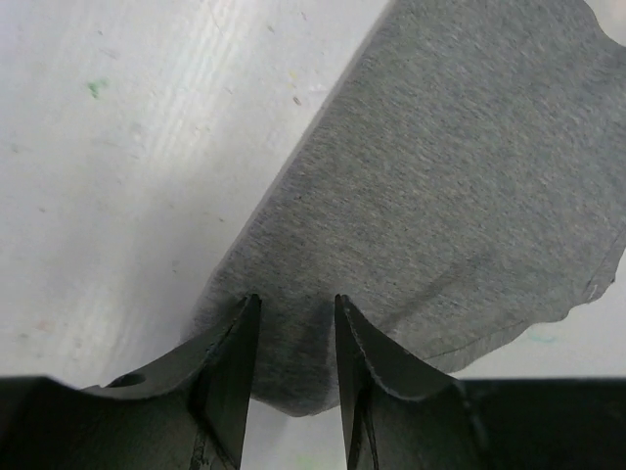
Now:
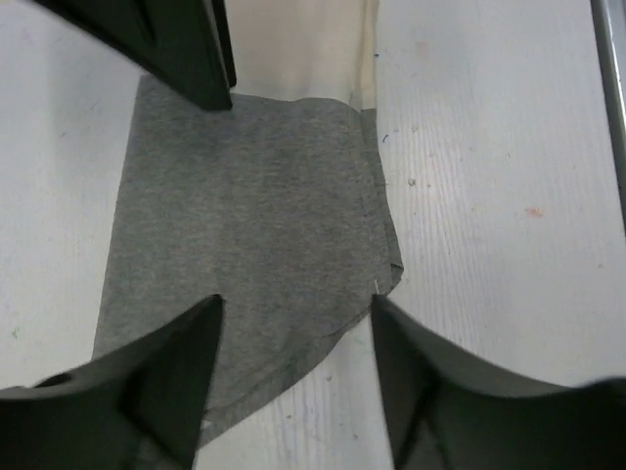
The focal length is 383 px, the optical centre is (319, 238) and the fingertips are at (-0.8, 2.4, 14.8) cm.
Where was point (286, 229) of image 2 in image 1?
[549, 189]
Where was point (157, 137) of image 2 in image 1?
out of view
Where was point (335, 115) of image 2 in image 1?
out of view
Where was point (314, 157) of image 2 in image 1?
[616, 125]
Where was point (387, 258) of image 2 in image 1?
[615, 268]
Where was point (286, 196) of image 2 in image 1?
[567, 152]
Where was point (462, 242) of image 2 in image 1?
out of view
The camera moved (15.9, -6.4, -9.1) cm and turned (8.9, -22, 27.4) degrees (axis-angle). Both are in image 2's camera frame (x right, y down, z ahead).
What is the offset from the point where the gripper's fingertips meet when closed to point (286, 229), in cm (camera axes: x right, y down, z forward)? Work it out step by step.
In image 1: (549, 189)
Lens distortion: small
Without the rotation = (549, 189) rotated by (-8.9, 22, -27.4) degrees = (742, 64)
Disparity in x = 742 − 286 = 456 px
Pixels from centre = 742 − 319 = 423 px
Depth = (focal length × move right − pixels from centre × move ahead) ÷ disparity = (383 × 15.9 − 423 × (-9.1)) ÷ 456 = (6089.7 − (-3849.3)) ÷ 456 = 9939 ÷ 456 = 21.8 cm
Right of the camera = (x − centre x) × depth ÷ focal length = (286 − 319) × 21.8 ÷ 383 = -1.9 cm
Down from the camera = (y − centre y) × depth ÷ focal length = (229 − 238) × 21.8 ÷ 383 = -0.5 cm
Offset = (right, down, depth) − fingertips = (-1.9, -0.5, 21.8) − (-0.8, 2.4, 14.8) = (-1.1, -2.9, 7.0) cm
If I closed now, would that point be between the fingertips? no
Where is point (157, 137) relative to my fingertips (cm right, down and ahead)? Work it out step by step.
In image 1: out of view, so can't triangulate
Depth ≈ 23.8 cm
Right of the camera = (x − centre x) × depth ÷ focal length = (157 − 319) × 23.8 ÷ 383 = -10.1 cm
Down from the camera = (y − centre y) × depth ÷ focal length = (137 − 238) × 23.8 ÷ 383 = -6.3 cm
Offset = (right, down, depth) − fingertips = (-10.1, -6.3, 23.8) − (-0.8, 2.4, 14.8) = (-9.3, -8.7, 9.0) cm
If I closed now, would that point be between the fingertips? no
